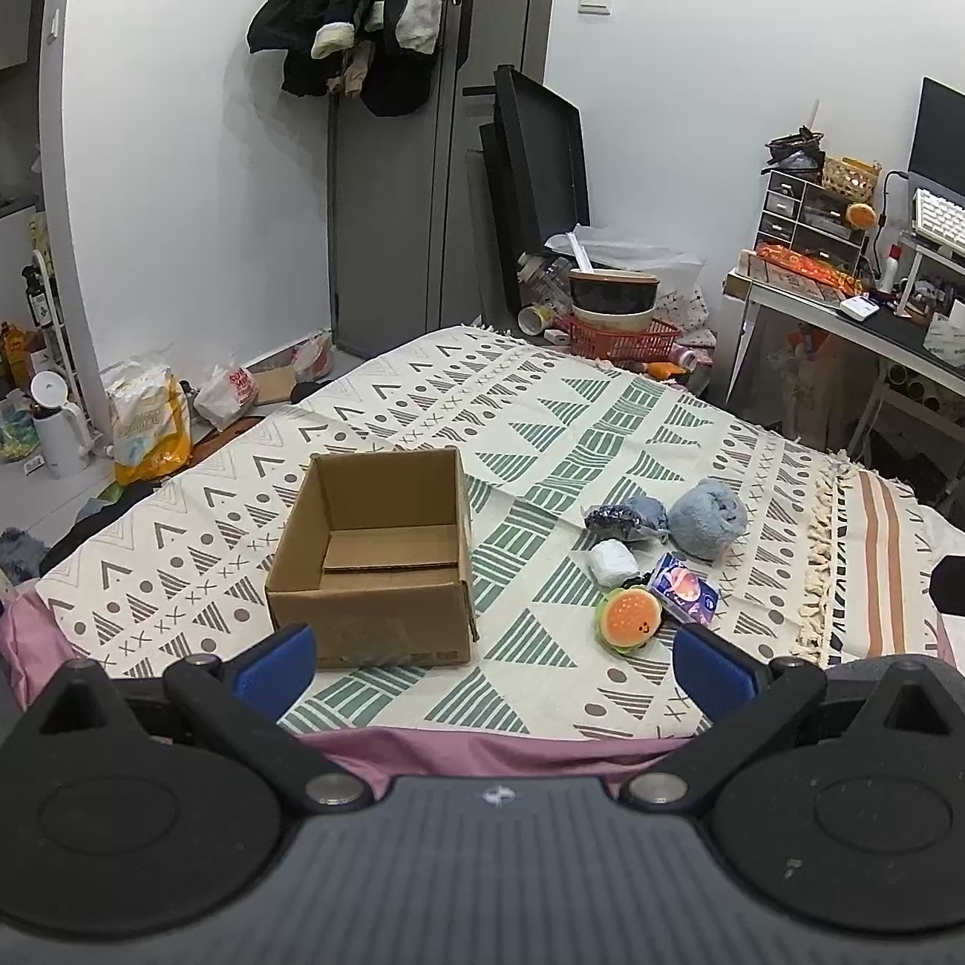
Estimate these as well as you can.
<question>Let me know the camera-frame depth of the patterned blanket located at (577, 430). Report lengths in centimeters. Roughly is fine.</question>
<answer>75 centimeters</answer>
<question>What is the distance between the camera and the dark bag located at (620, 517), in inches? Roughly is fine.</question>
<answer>21 inches</answer>
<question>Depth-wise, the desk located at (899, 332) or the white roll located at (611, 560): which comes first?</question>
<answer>the white roll</answer>
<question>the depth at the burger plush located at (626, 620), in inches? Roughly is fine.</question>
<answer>18 inches</answer>
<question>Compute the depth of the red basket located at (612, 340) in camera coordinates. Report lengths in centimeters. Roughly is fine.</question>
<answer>91 centimeters</answer>
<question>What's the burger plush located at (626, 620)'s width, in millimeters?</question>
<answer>63 millimeters</answer>
